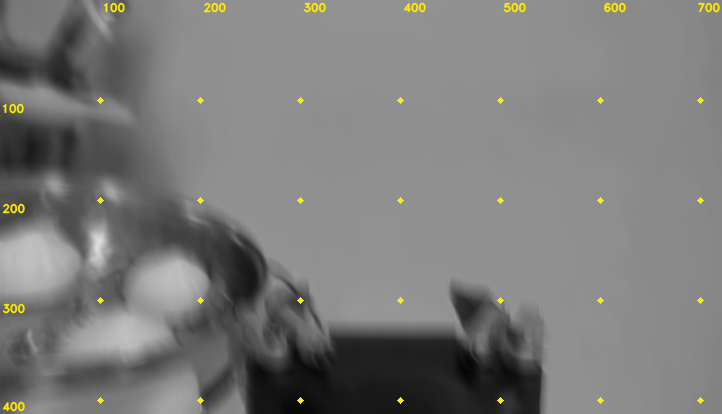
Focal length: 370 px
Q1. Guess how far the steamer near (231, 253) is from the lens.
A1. 15.9 inches.

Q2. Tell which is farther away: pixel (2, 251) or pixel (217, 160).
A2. Pixel (217, 160).

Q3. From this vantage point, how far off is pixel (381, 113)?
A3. 22.6 inches.

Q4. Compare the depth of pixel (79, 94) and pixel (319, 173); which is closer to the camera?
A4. Pixel (319, 173).

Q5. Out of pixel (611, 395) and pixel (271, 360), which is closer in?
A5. Pixel (271, 360).

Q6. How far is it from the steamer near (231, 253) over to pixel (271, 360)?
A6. 11.2 inches.

